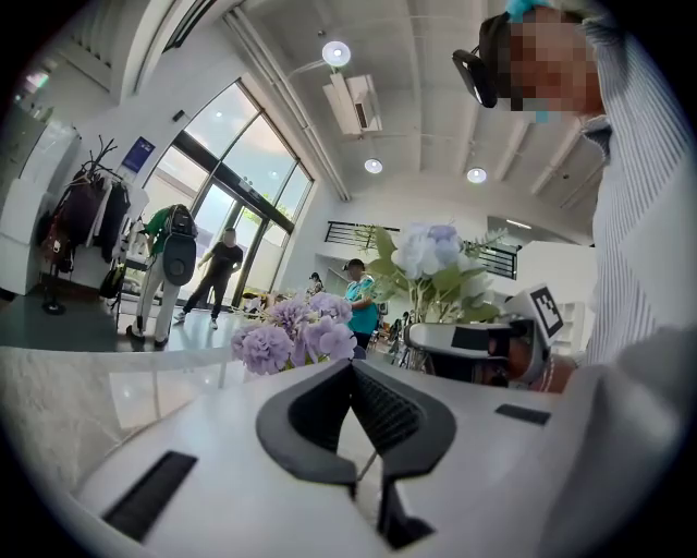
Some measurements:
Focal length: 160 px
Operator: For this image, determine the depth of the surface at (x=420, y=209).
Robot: 16.4 feet
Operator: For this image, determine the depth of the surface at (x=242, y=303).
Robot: 11.6 feet
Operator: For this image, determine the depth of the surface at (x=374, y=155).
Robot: 15.7 feet
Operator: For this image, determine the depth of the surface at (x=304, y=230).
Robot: 15.7 feet
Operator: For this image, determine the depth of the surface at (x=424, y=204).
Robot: 16.4 feet
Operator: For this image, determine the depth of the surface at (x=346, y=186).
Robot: 19.5 feet
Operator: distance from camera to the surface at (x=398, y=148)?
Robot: 14.3 feet
